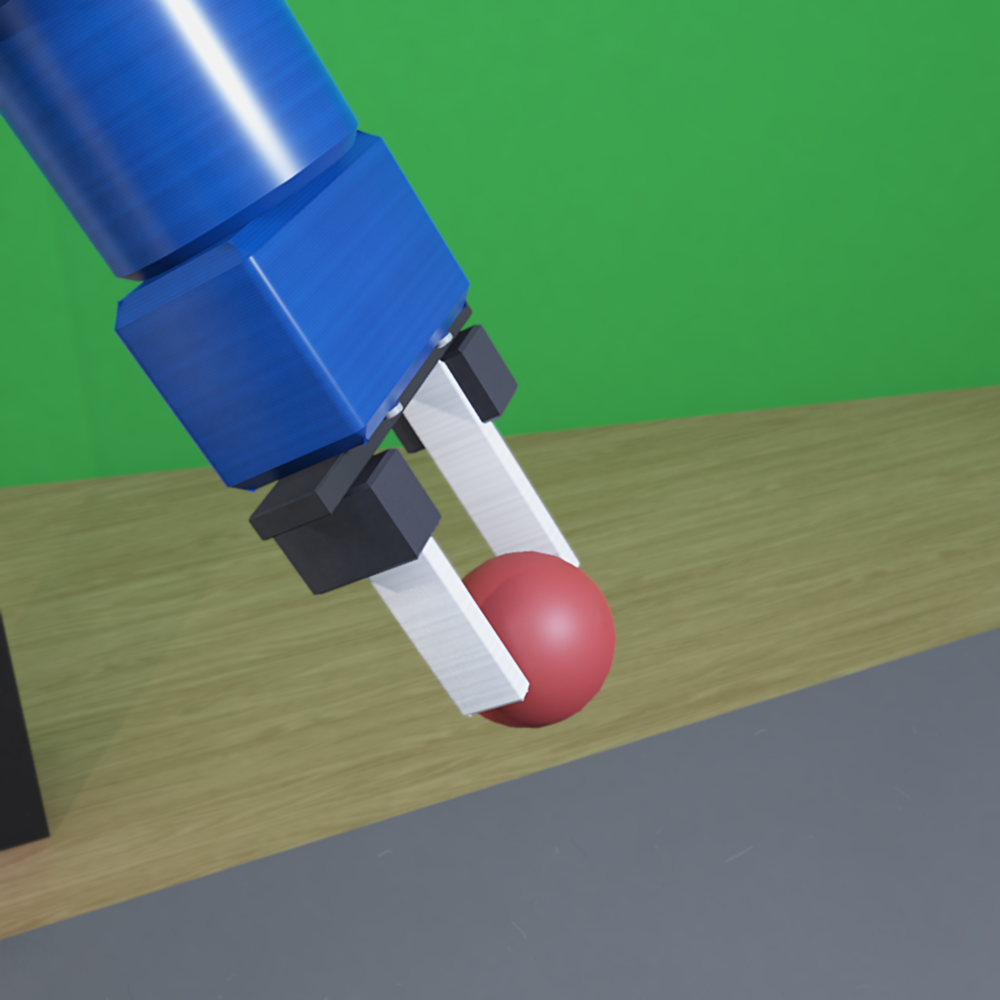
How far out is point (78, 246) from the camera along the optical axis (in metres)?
2.619

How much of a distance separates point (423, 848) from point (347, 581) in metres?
0.415

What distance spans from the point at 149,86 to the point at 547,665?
0.149 metres

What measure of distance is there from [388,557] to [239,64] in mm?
100

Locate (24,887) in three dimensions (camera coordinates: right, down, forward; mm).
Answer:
(-630, 513, 1846)

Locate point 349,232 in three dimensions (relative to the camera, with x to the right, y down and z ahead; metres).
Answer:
(-0.031, -0.056, 0.291)

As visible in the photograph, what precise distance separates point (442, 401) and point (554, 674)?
0.231 feet

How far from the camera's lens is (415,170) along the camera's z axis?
2684 millimetres

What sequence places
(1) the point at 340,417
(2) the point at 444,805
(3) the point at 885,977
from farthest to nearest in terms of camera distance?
(2) the point at 444,805 > (3) the point at 885,977 > (1) the point at 340,417

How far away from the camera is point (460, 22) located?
8.429 feet

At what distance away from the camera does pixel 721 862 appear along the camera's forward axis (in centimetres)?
66.9

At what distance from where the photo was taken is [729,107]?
2755 mm

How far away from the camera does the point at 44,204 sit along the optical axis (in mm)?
2569

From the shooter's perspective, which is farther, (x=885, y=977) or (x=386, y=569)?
(x=885, y=977)

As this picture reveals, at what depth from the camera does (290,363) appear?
269 millimetres

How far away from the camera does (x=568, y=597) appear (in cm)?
32.2

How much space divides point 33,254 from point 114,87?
2514 mm

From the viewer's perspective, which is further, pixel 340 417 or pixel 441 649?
pixel 441 649

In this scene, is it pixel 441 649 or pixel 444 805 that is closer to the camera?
pixel 441 649

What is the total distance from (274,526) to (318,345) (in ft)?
0.124

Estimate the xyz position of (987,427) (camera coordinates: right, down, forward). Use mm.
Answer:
(1055, -157, 3018)

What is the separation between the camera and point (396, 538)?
0.928ft

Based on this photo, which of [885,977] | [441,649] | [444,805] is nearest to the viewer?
[441,649]
